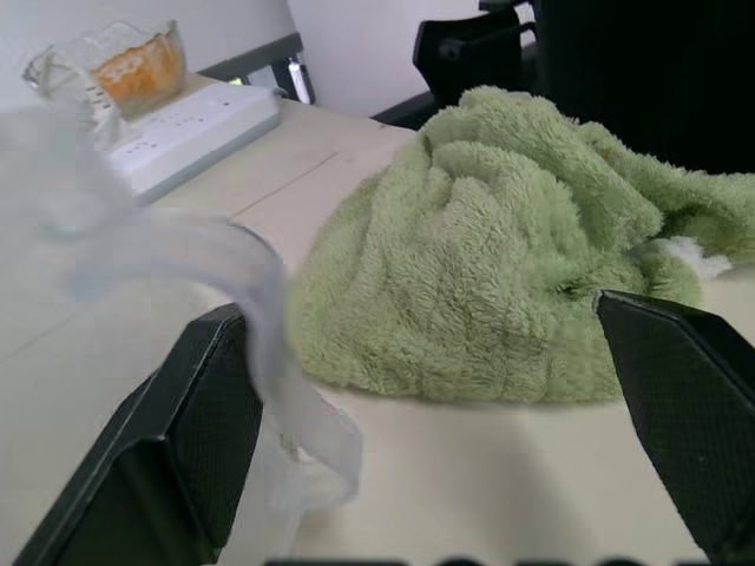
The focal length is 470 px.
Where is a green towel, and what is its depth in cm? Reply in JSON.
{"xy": [497, 284], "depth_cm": 13.0}
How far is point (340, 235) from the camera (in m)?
0.20
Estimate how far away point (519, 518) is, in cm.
12.4
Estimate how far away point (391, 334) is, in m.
0.15
